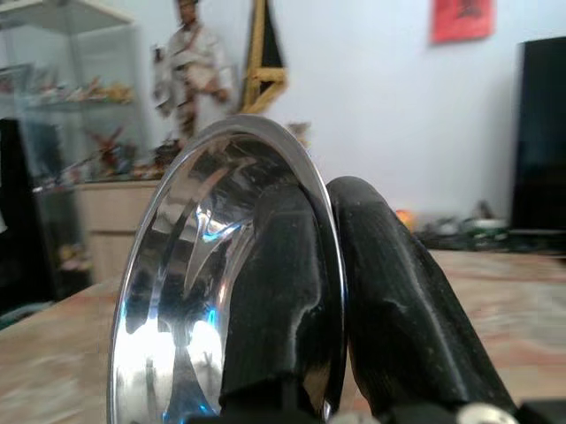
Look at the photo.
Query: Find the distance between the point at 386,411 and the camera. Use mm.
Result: Somewhere near 73 millimetres.
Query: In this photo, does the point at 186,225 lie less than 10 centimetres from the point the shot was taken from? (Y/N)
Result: N
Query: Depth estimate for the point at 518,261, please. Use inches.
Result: Estimated at 31 inches.
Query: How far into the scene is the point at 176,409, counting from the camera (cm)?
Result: Around 15 centimetres.
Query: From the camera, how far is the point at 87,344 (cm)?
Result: The point at 87,344 sits about 48 centimetres away.
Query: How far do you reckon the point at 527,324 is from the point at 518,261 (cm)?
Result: Approximately 40 centimetres.
